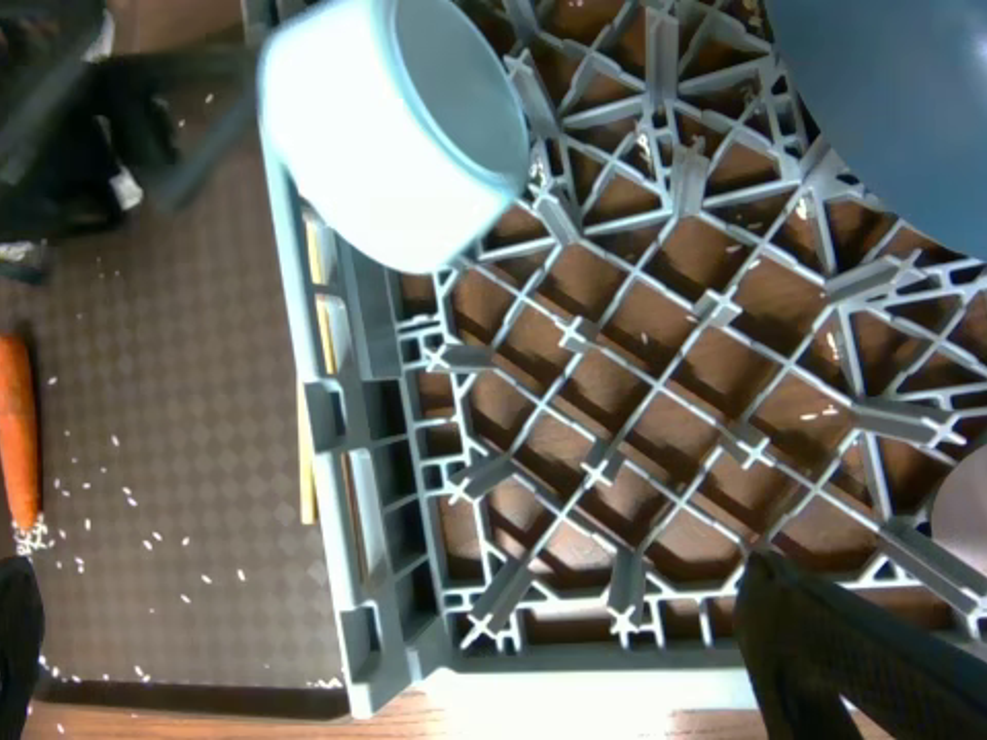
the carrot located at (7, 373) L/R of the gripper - Left.
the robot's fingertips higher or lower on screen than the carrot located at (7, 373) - Lower.
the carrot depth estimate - 44.7 cm.
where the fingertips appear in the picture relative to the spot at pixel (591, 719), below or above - Above.
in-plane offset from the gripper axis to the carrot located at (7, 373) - 26.5 cm left and 11.8 cm down.
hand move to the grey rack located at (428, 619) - 1.5 cm right, 18.3 cm down and 17.9 cm forward.
